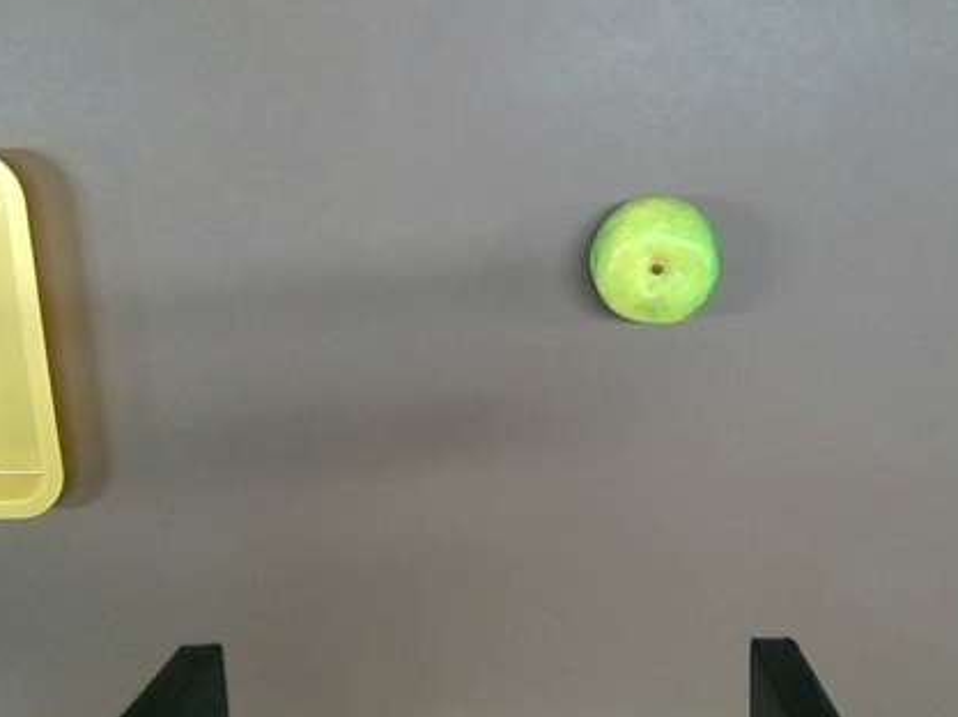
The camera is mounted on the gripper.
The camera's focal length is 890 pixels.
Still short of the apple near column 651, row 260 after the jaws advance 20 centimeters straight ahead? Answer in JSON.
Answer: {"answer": true}
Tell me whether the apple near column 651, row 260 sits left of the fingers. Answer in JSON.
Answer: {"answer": false}
